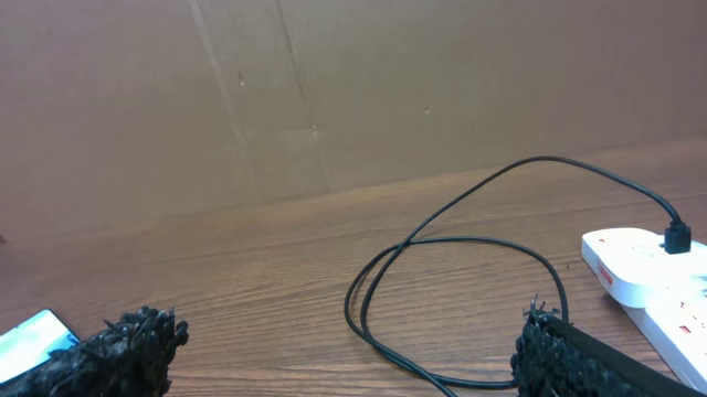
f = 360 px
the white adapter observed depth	25.4 centimetres.
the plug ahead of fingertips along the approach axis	15.1 centimetres.
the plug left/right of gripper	Right.
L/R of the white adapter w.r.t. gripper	Right.
